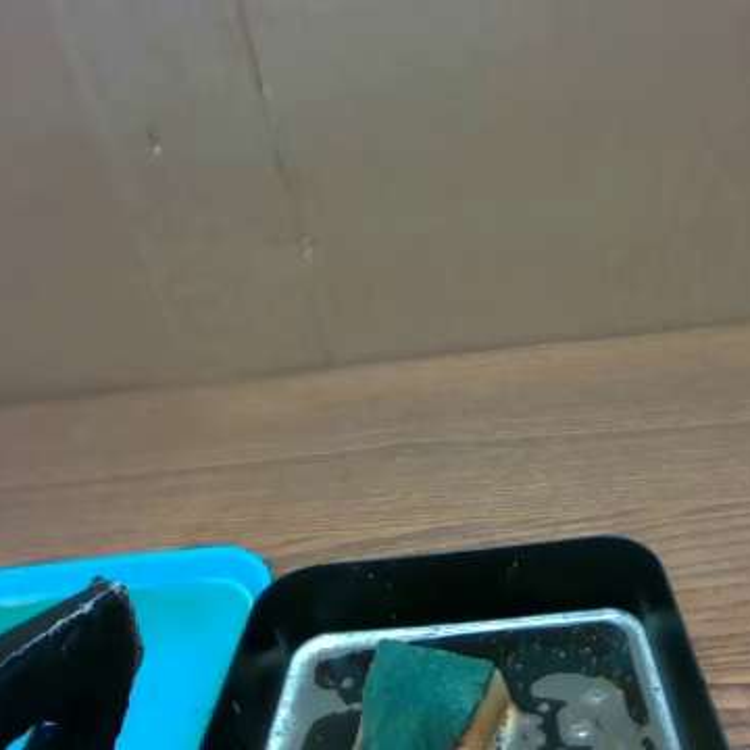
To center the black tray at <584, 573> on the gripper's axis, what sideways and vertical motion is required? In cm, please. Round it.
6 centimetres right / 15 centimetres down
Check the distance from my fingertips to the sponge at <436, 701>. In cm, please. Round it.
19 centimetres
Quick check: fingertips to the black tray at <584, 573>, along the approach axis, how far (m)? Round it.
0.18 metres
